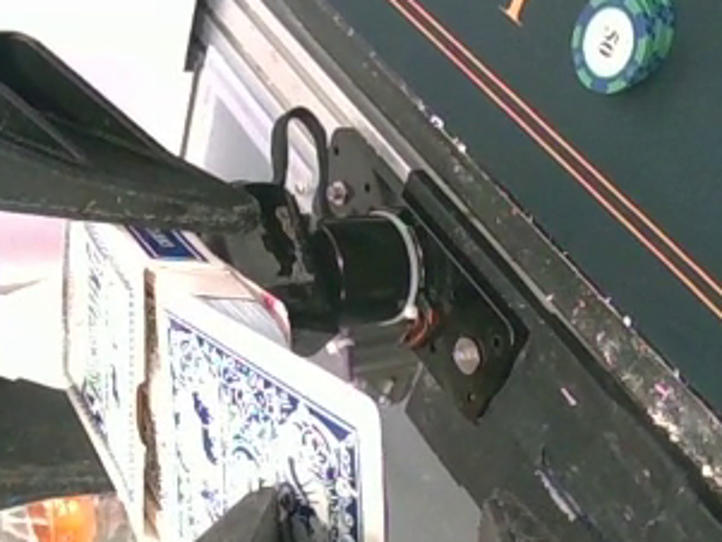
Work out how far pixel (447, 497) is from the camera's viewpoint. 0.549m
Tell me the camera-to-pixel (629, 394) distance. 0.425m
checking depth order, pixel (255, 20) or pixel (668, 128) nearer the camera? Pixel (668, 128)
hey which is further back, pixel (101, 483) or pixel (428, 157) Pixel (428, 157)
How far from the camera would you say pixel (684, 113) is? 0.383m
